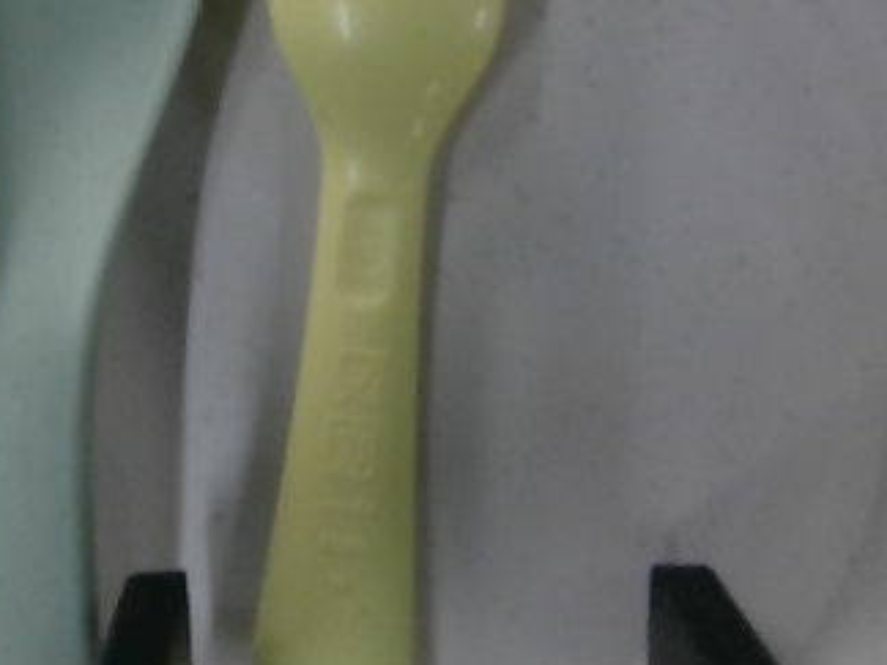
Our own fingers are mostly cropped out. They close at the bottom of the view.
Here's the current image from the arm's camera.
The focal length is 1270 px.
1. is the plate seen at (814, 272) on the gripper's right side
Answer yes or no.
Yes.
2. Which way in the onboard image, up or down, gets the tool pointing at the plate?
Up.
